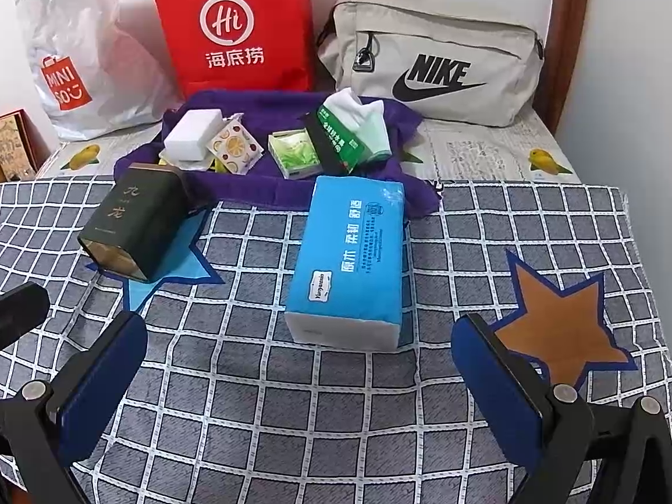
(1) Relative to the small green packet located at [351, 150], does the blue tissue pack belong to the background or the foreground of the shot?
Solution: The foreground
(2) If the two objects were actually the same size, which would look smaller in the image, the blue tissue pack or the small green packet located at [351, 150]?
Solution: The small green packet
